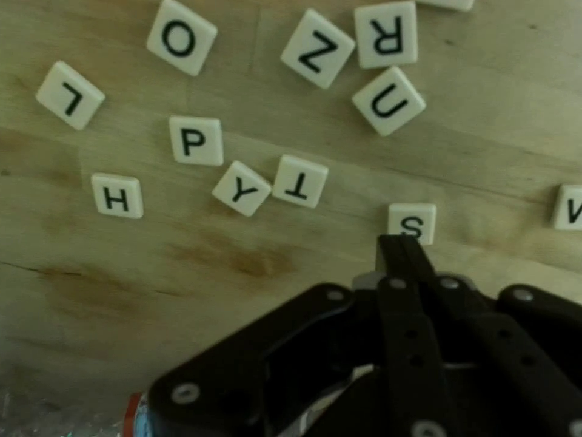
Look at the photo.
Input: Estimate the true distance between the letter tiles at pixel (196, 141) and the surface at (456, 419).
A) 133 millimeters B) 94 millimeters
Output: A
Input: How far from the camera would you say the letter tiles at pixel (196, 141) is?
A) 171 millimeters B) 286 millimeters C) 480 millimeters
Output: A
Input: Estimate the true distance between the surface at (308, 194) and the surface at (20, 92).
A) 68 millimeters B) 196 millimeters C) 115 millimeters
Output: C
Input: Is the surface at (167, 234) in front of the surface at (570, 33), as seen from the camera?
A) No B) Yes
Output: A
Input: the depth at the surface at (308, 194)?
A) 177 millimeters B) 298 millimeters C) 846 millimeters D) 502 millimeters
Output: A
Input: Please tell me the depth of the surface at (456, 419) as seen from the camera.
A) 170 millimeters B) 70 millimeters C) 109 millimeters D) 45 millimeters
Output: B
